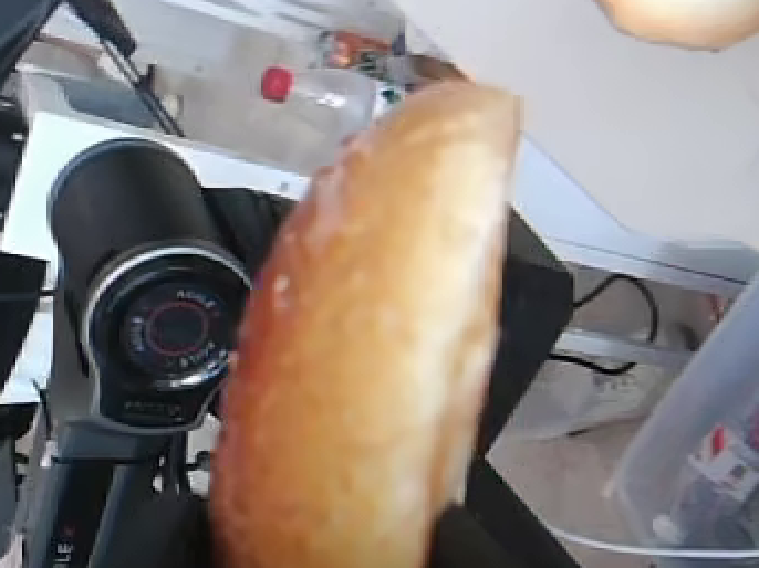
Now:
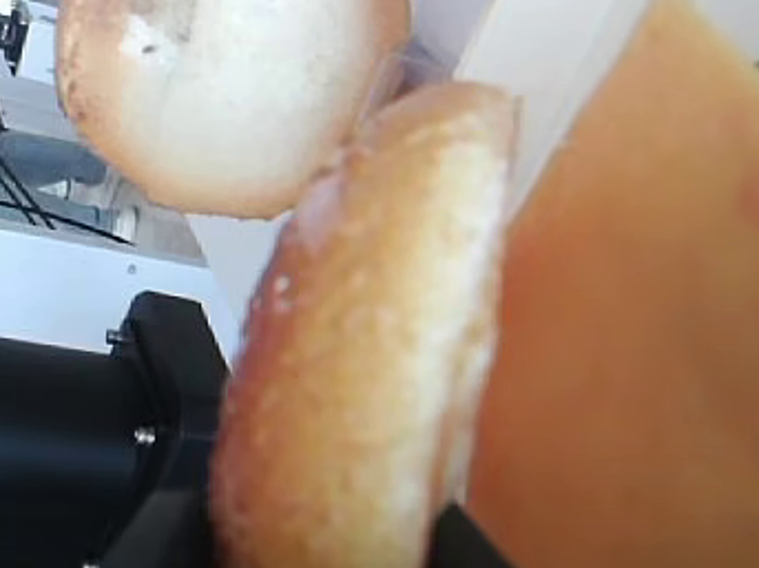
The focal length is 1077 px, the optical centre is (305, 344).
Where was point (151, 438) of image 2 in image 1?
hidden
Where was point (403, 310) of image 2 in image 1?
moved
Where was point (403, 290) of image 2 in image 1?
moved
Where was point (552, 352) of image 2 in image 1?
out of view
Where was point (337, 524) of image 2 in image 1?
moved
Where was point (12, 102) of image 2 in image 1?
[136, 23]
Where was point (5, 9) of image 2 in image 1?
out of view
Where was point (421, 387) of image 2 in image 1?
moved
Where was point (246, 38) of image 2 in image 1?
out of view
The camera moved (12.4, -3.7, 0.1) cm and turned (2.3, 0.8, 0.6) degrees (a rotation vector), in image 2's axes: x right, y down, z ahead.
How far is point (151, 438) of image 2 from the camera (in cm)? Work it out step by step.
Match in image 1: hidden, so can't triangulate
Depth by eye ≈ 42.8 cm
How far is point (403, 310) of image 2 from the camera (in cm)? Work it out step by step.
Match in image 1: it moved, so can't triangulate
Depth by eye ≈ 9.3 cm
